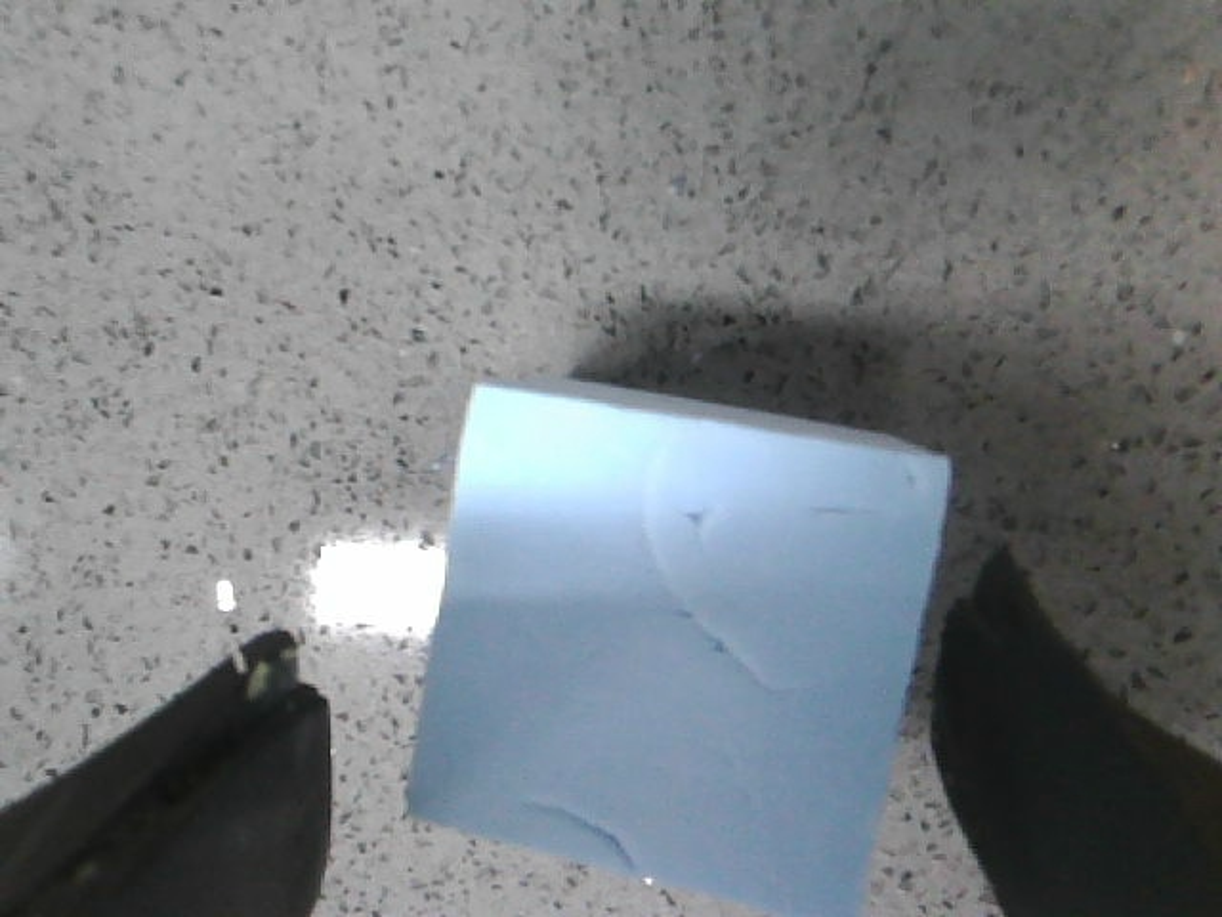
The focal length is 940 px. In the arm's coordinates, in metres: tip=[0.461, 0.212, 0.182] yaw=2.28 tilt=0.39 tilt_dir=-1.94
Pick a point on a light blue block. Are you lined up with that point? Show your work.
Light blue block: at (690, 581)
Spot straight below the gripper: (632, 689)
Error right in the image: about 0.008 m
Error up in the image: about 0.014 m
Image right, in the arm's axes = (cos(yaw), sin(yaw)) = (cos(2.28), sin(2.28)) = (-0.651, 0.759)
Image up, in the arm's axes = (-sin(yaw), cos(yaw)) = (-0.759, -0.651)
Move = error right * image right + error up * image up = 0.008 * (-0.651, 0.759) + 0.014 * (-0.759, -0.651) = (-0.016, -0.003) m
Goal = tip + move = (0.461, 0.212) + (-0.016, -0.003) = (0.445, 0.209) m
Distance to move = sqrt((-0.016)^2 + (-0.003)^2) = 0.016 m
Lined up (within 0.02 m)? 0.016 < 0.02, so yes
